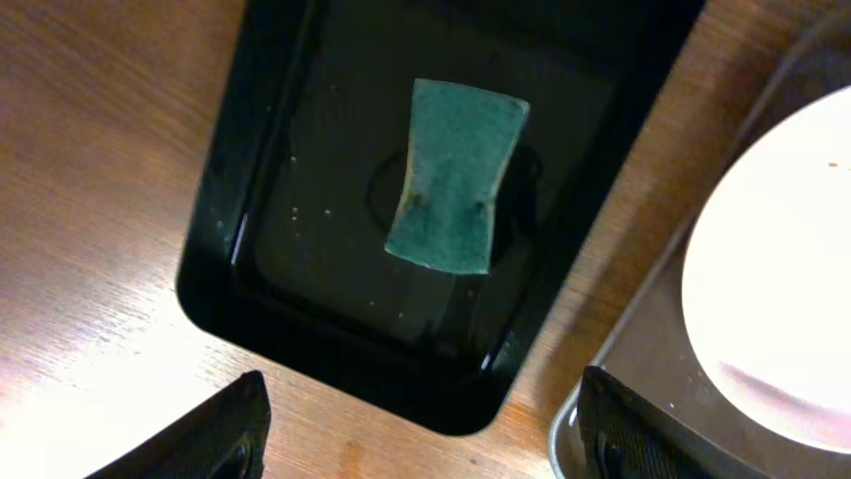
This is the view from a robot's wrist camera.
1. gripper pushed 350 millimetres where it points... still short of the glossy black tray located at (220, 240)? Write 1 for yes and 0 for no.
0
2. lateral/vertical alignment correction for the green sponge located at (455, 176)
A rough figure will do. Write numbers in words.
Right by fifteen millimetres, up by seven millimetres
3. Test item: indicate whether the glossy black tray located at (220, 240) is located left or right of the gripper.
Left
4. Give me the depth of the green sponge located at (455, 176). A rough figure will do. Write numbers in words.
Two hundred thirteen millimetres
